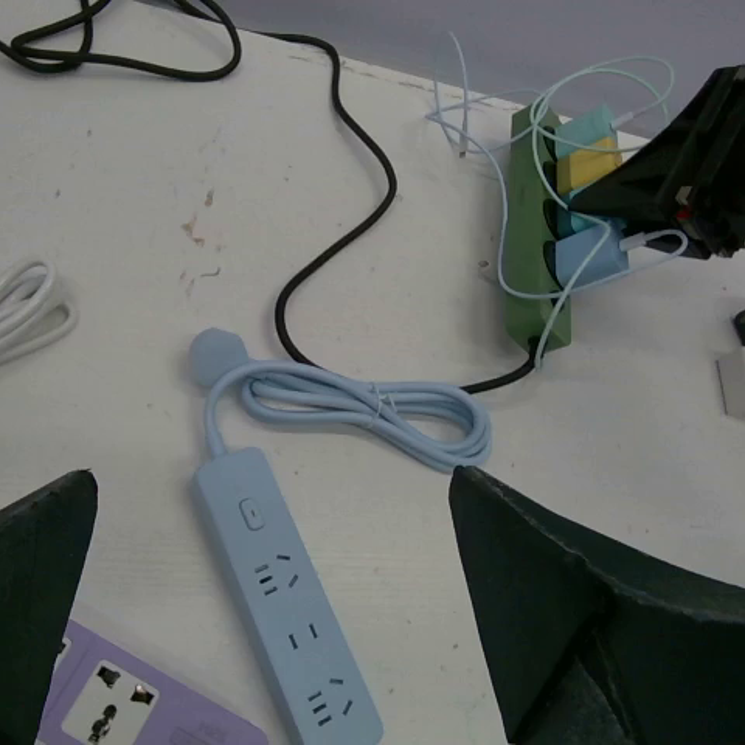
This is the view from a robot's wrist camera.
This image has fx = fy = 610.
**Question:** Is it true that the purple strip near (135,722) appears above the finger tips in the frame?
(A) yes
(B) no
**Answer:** (B)

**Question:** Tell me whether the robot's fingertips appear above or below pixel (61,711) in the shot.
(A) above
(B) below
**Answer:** (A)

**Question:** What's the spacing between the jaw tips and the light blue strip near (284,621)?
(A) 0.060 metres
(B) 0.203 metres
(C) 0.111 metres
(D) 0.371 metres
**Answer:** (B)

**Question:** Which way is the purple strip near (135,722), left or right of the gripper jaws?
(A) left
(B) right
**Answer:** (A)

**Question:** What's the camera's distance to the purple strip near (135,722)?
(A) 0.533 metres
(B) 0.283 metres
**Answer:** (B)

